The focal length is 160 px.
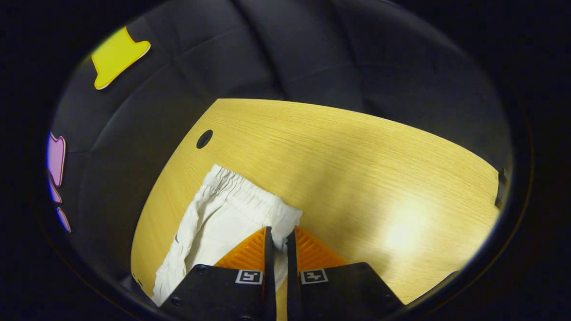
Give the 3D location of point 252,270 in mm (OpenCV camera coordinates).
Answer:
(-17, 70, 65)

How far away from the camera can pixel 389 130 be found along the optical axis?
6.68 inches

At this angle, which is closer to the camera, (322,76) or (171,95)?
(171,95)

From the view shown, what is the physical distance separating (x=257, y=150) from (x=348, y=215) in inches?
6.57

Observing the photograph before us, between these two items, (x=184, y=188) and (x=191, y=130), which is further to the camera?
(x=191, y=130)

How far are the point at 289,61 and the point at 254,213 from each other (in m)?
0.45

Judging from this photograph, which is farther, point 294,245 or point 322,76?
point 322,76

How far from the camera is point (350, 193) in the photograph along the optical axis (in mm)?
147

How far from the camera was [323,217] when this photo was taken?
0.467 feet

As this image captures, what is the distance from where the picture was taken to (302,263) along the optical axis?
0.08m

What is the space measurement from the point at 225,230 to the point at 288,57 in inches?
18.98

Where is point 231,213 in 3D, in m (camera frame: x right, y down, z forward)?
(-0.067, 0.075, 0.176)

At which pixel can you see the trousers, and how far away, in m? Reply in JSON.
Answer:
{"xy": [219, 216], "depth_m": 0.179}

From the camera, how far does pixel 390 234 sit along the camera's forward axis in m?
0.11

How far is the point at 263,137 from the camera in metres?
0.25

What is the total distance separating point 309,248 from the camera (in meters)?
0.10

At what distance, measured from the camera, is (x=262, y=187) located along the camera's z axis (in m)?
0.19

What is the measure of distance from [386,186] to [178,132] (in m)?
0.49
